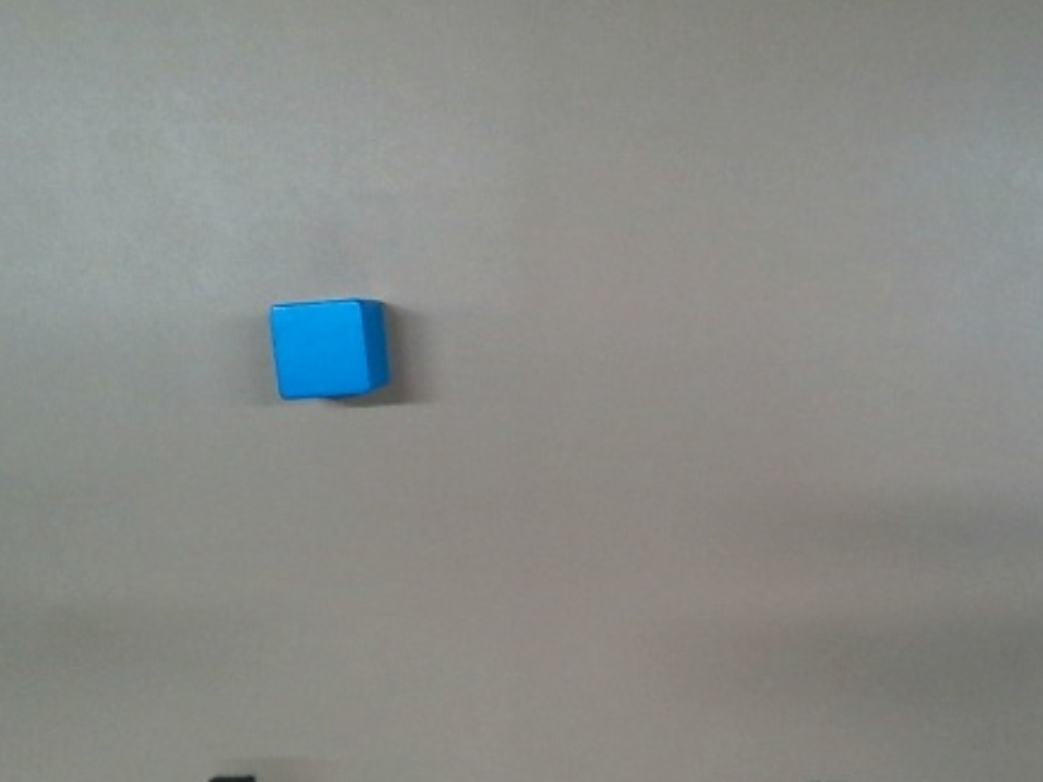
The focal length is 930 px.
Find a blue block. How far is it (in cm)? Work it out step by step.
Pixel: (327, 344)
Edges: (327, 300), (333, 396)
Apparent size = √((333 − 327)² + (396 − 300)²) = 96 px
Real size ≈ 4.9 cm
Depth = focal length × real size ÷ apparent size = 930 × 4.9 ÷ 96 = 47.5 cm
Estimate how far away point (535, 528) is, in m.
0.551
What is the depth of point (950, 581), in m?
0.559
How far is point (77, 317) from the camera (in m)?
0.527
